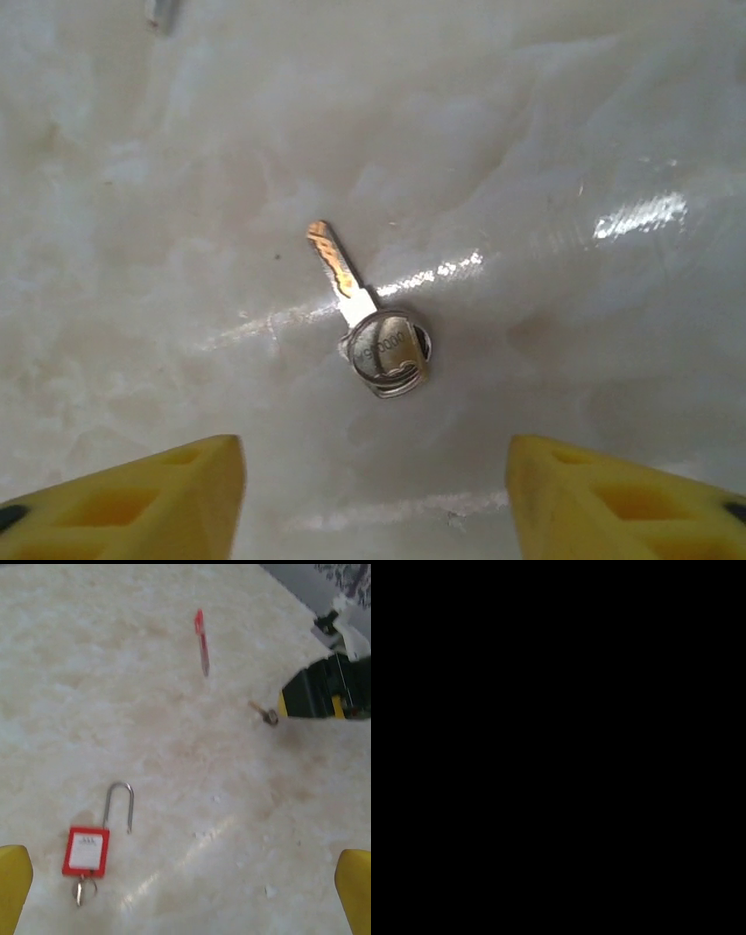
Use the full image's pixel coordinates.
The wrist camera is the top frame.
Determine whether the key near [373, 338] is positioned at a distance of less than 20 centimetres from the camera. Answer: yes
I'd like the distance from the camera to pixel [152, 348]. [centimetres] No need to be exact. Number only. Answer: 15
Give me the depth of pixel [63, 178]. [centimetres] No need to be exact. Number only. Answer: 16
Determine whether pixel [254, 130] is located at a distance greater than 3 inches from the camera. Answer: yes
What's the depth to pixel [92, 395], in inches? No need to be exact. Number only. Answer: 6
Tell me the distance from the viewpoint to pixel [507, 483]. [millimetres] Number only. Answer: 95
